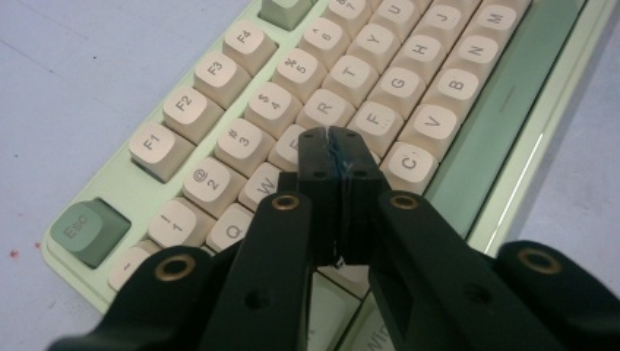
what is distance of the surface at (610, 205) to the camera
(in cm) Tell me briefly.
Roughly 12.3 centimeters from the viewpoint.

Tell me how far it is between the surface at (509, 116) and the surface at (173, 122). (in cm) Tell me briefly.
Just about 12.4 centimeters.

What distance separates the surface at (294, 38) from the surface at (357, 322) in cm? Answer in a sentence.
That's roughly 11.6 centimeters.

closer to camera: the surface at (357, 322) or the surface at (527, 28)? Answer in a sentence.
The surface at (357, 322) is the nearer one.

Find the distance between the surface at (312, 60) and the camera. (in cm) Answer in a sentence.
It's 12.7 centimeters away.

